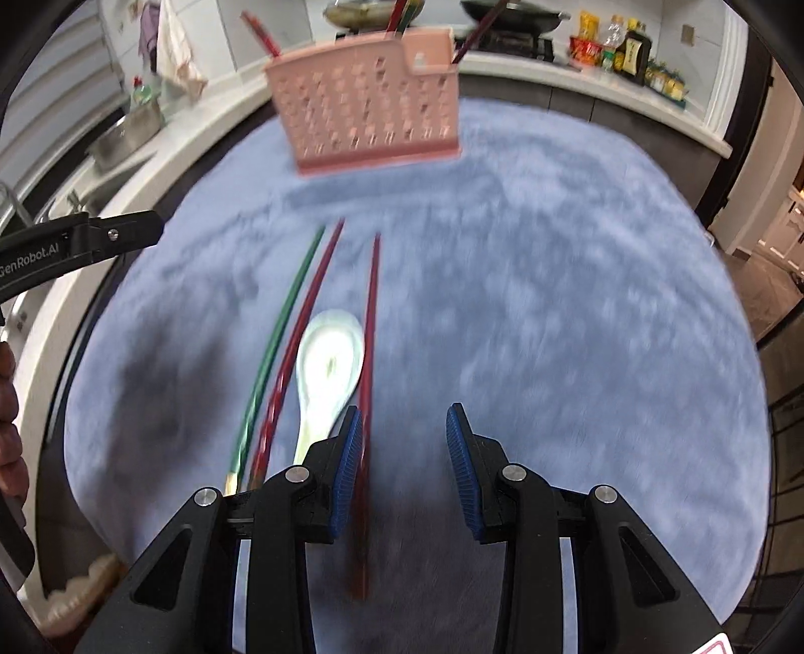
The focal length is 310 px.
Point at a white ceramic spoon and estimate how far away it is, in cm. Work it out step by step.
Pixel: (330, 348)
Endpoints: (297, 384), (353, 392)
Apparent size = √((353 - 297)² + (392 - 384)²) = 57 px
Physical size ≈ 3.2 cm
Depth = focal length · physical size / apparent size = 310 · 3.2 / 57 = 17.4 cm
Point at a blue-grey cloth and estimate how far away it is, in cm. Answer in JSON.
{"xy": [554, 289], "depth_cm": 19.3}
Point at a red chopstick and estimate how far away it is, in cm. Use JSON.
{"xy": [286, 369], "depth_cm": 18.4}
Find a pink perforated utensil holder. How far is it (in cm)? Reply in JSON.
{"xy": [375, 98], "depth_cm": 23.1}
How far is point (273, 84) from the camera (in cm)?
20.6
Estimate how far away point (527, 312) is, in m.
0.187
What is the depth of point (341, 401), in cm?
16.8
